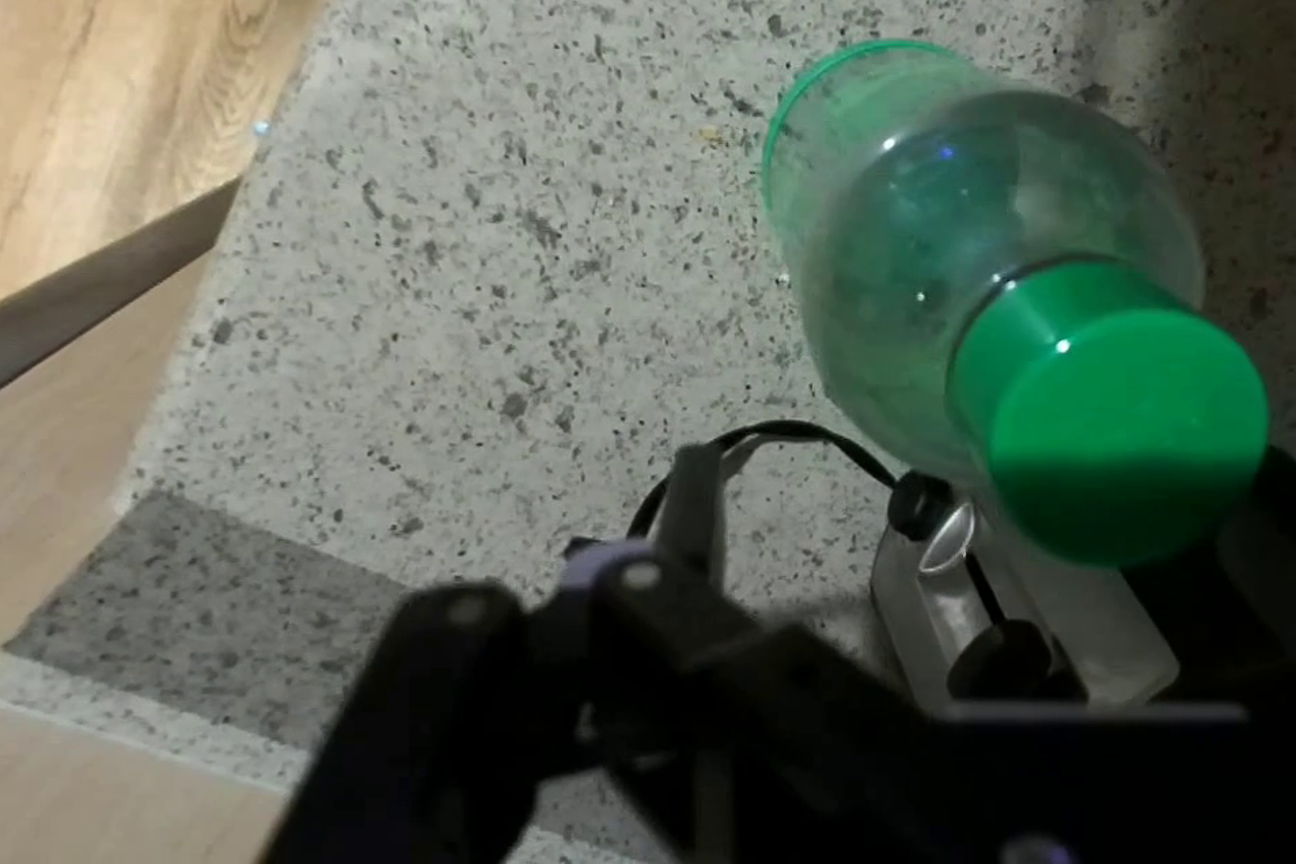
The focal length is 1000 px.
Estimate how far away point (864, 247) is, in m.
0.183
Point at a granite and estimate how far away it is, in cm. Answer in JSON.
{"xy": [491, 318], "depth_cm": 38.9}
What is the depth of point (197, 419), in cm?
39.3
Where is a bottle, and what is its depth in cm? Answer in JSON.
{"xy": [992, 250], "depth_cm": 16.5}
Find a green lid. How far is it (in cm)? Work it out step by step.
Pixel: (1107, 397)
Endpoints: (982, 308), (1221, 516)
Apparent span = sqrt((1221 - 982)^2 + (516 - 308)^2) = 317 px
Actual span: about 4.7 cm
Distance = focal length * actual span / apparent span = 1000 * 4.7 / 317 = 14.8 cm
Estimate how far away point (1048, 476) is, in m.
0.144
